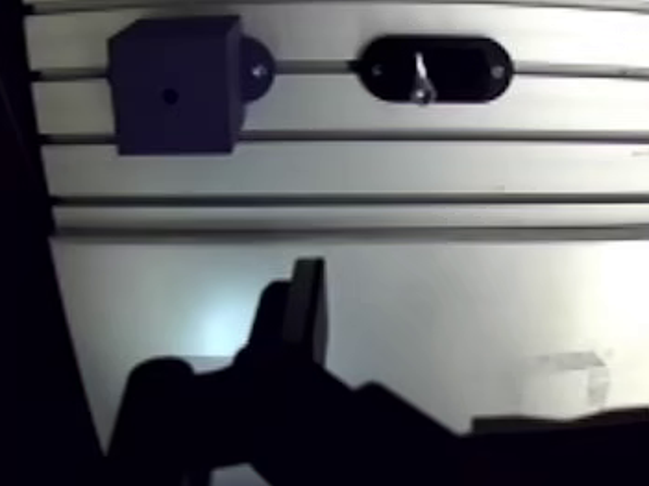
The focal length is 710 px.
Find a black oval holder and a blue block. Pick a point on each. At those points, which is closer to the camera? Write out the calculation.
Black oval holder: at (437, 69), depth ≈ 47.3 cm
Blue block: at (176, 85), depth ≈ 41.4 cm
Comparison: 41.4 < 47.3
Closer to the camera: blue block
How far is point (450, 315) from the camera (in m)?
0.554
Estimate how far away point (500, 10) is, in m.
0.472
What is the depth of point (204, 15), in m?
0.466
